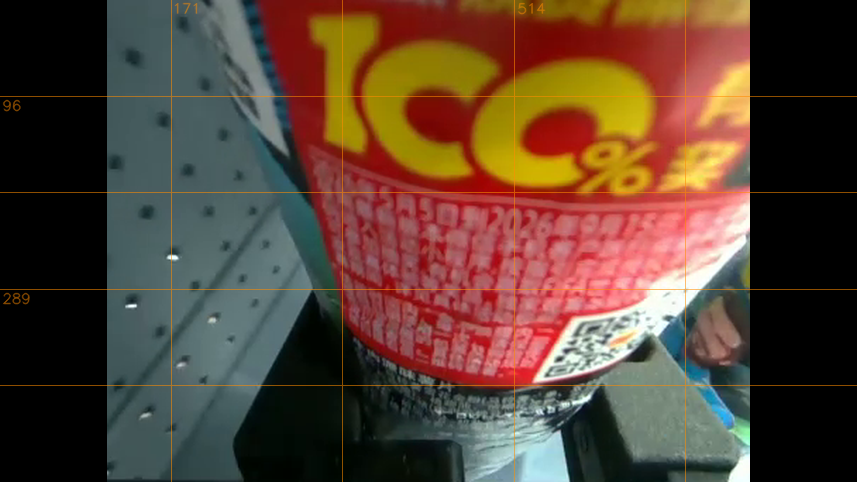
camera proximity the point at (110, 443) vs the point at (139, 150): point at (139, 150)
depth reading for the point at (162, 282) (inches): 6.5
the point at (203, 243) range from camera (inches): 7.1
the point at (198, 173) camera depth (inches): 6.6
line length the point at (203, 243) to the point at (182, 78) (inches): 2.6
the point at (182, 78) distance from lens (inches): 5.7
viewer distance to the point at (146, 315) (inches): 6.4
